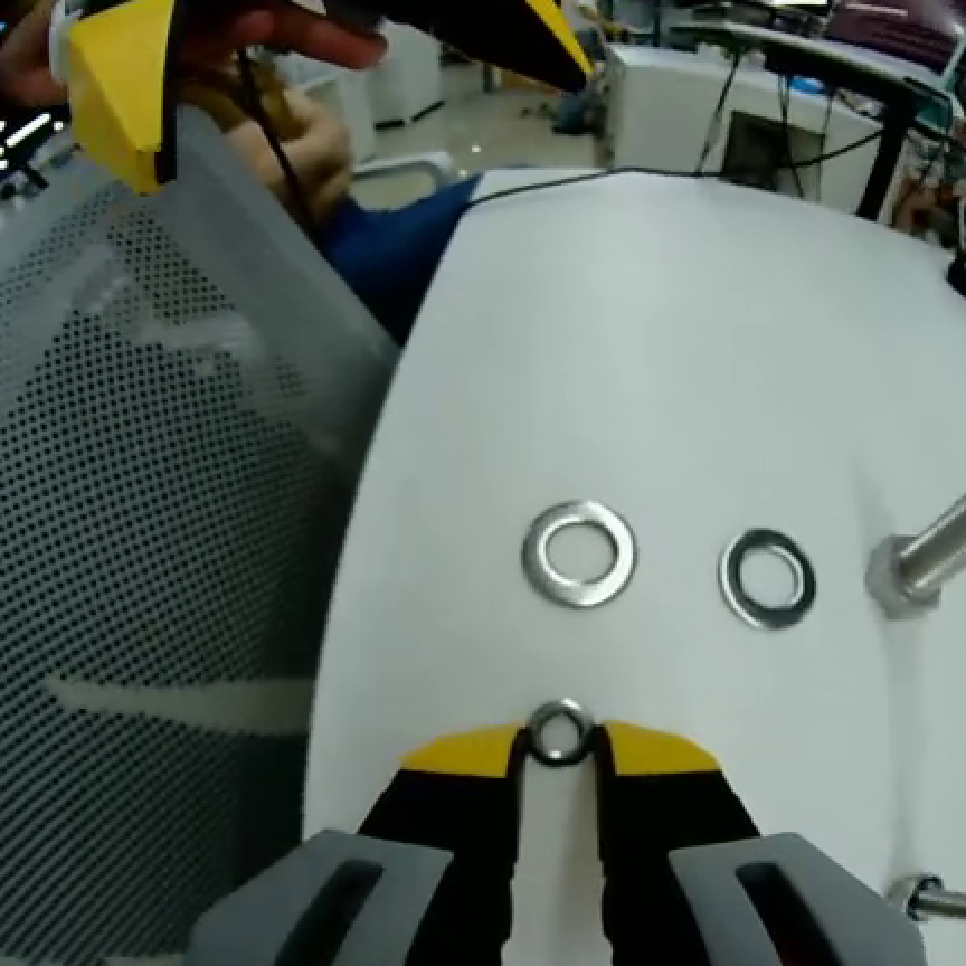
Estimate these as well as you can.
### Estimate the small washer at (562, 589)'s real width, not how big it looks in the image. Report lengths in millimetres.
36

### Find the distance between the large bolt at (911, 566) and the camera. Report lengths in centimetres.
12.3

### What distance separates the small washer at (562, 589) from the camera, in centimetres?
14.4

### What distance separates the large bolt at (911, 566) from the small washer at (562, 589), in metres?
0.119

